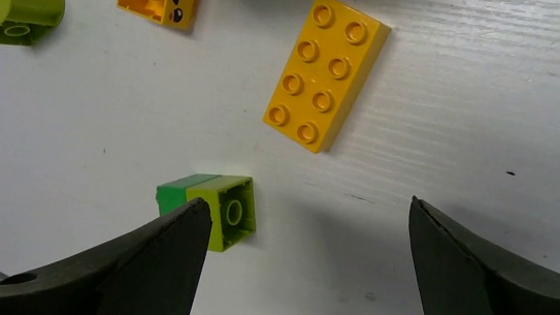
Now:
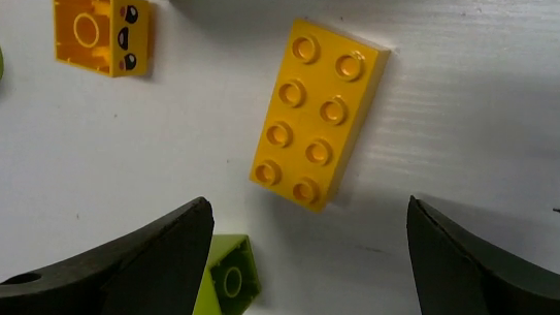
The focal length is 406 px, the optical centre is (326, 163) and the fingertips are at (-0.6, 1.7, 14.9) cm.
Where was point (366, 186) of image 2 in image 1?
[359, 140]
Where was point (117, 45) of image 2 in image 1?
out of view
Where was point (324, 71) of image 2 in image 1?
[335, 34]
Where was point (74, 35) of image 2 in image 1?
out of view
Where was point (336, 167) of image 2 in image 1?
[335, 116]
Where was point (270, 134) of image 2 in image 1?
[286, 82]
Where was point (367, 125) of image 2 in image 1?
[365, 86]
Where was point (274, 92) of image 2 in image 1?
[294, 48]
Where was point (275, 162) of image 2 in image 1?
[286, 107]
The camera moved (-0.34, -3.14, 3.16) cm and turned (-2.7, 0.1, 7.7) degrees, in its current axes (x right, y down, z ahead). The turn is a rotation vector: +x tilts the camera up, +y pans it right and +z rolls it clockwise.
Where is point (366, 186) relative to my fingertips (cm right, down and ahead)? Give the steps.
Match in image 1: (359, 140)
Lens distortion: small
Corrected for the turn = (359, 140) rotated by (2.7, -0.1, -7.7) degrees = (354, 117)
Shift in y = 117 - 186 = -69 px
Pixels from centre = 117 - 163 = -46 px
Depth = (focal length · move down - pixels from centre · move ahead) / shift = (406 · (-3.14) - (-46) · 3.16) / (-69) = (-1274.84 - (-145.36)) / (-69) = -1129.48 / (-69) = 16.4 cm
Right of the camera = (x - centre x) · depth / focal length = (366 - 326) · 16.4 / 406 = 1.6 cm
Down from the camera = (y - centre y) · depth / focal length = (186 - 163) · 16.4 / 406 = 0.9 cm
Offset = (right, down, depth) - fingertips = (1.6, 0.9, 16.4) - (-0.6, 1.7, 14.9) = (2.2, -0.8, 1.5) cm
Would the fingertips close on that exact spot? maybe
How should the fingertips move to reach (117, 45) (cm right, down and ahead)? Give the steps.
Match in image 1: out of view, so can't triangulate
Estimated depth ≈ 16.0 cm
Right of the camera ≈ -8.4 cm
Down from the camera ≈ -4.7 cm
Offset = (right, down, depth) - fingertips = (-8.4, -4.7, 16.0) - (-0.6, 1.7, 14.9) = (-7.8, -6.4, 1.1) cm
Would the fingertips close on that exact spot? no
